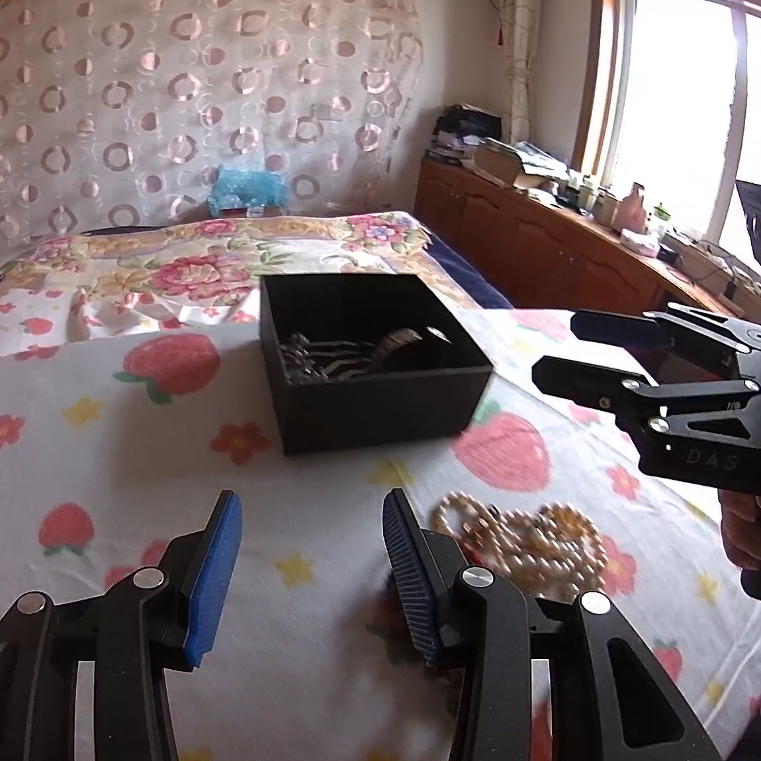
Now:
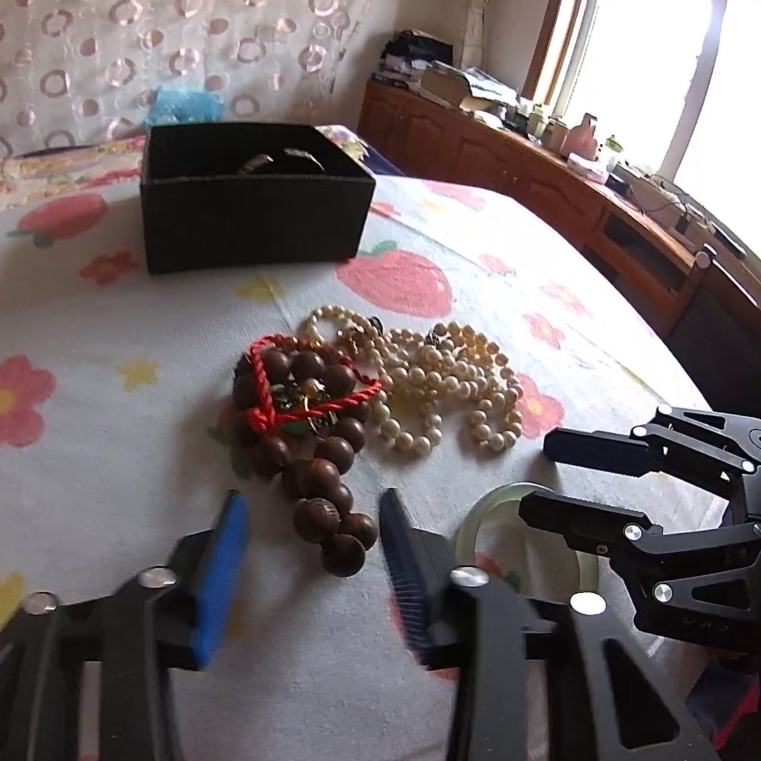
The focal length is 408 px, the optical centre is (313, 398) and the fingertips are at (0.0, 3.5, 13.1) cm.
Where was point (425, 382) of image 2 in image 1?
[534, 568]
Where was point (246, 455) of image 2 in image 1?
[398, 647]
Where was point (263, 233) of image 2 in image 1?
[393, 422]
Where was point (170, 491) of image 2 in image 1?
[338, 681]
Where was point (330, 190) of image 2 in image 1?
[456, 382]
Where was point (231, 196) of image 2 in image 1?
[370, 395]
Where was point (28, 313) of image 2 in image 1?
[165, 489]
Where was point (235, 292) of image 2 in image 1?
[368, 479]
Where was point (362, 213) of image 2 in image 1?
[478, 395]
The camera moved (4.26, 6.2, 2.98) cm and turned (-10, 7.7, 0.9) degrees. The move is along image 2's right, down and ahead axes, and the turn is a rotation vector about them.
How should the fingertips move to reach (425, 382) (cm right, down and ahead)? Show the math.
Same point in image 1: (534, 568)
Lens distortion: too large to triangulate
Estimated depth ≈ 17.7 cm
Right of the camera = (x − centre x) × depth / focal length = (425 − 313) × 17.7 / 408 = 4.9 cm
Down from the camera = (y − centre y) × depth / focal length = (382 − 398) × 17.7 / 408 = -0.7 cm
Offset = (right, down, depth) − fingertips = (4.9, -0.7, 17.7) − (0.0, 3.5, 13.1) = (4.9, -4.2, 4.6) cm
If I closed now, would that point be between the fingertips? no
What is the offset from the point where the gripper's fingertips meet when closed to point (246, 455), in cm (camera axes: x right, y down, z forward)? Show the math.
Same point in image 1: (398, 647)
Lens distortion: too large to triangulate
Estimated depth ≈ 15.0 cm
Right of the camera = (x − centre x) × depth / focal length = (246 − 313) × 15.0 / 408 = -2.5 cm
Down from the camera = (y − centre y) × depth / focal length = (455 − 398) × 15.0 / 408 = 2.1 cm
Offset = (right, down, depth) − fingertips = (-2.5, 2.1, 15.0) − (0.0, 3.5, 13.1) = (-2.5, -1.4, 1.9) cm
If I closed now, would that point be between the fingertips? no
